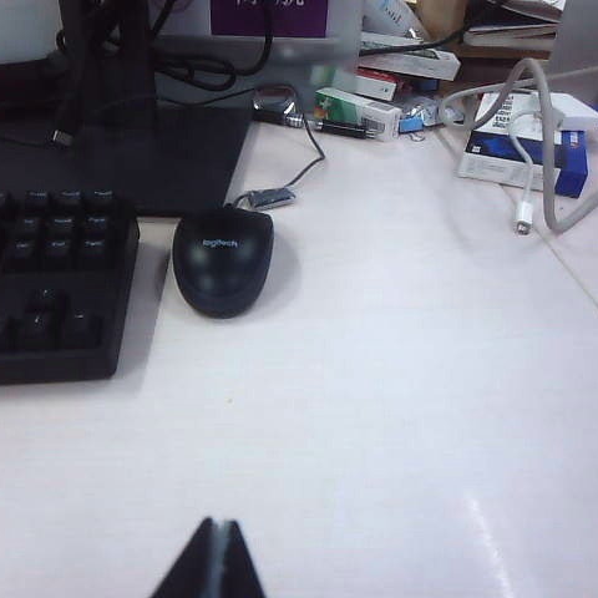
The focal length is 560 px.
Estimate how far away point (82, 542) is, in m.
0.219
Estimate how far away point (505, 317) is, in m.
0.334
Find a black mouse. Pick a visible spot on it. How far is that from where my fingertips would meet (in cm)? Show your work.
Where the fingertips would meet: at (219, 527), depth ≈ 9.5 cm
Black mouse: at (221, 246), depth ≈ 32.7 cm
Ahead = object depth - fingertip depth = 32.7 - 9.5 = 23.2 cm
Right of the fingertips ≈ -2.2 cm
Down from the fingertips ≈ -7.0 cm
Distance = √(ahead² + right² + down²) = √(23.2² + (-2.2)² + (-7.0)²) = 24.3 cm
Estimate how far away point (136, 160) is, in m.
0.475
